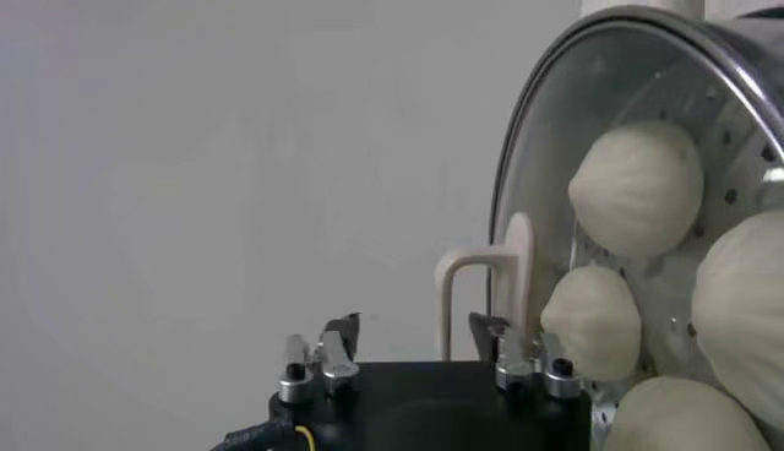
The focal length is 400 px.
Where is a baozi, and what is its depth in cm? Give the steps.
Pixel: (636, 188)
Opposite edges: (603, 248), (678, 128)
Apparent span = sqrt((678 - 603)**2 + (248 - 128)**2) = 142 px
Real span ~ 7.5 cm
Distance from the camera = focal length * real span / apparent span = 400 * 7.5 / 142 = 21.1 cm
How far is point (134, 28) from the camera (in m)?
0.487
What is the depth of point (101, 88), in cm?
48.8
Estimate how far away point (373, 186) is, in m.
0.509
